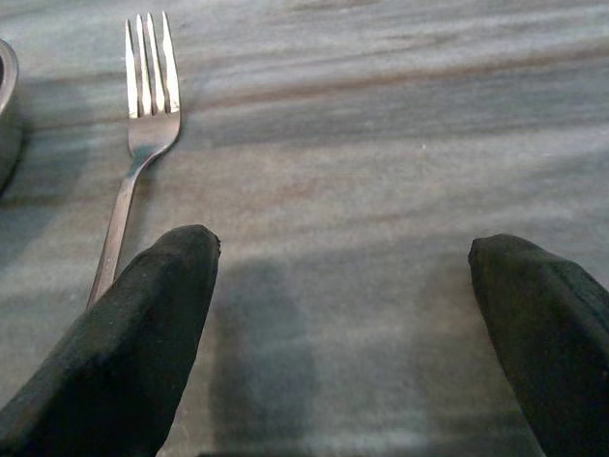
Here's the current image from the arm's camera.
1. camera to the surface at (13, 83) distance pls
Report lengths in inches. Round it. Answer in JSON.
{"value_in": 5}
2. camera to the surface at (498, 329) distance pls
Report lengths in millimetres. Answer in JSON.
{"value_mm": 86}
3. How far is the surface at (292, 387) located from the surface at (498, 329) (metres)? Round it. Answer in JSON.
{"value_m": 0.05}
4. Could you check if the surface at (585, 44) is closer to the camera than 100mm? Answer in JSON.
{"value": false}
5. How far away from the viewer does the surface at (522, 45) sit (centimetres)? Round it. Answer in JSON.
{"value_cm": 15}
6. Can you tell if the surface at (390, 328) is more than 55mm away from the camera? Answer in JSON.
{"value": true}
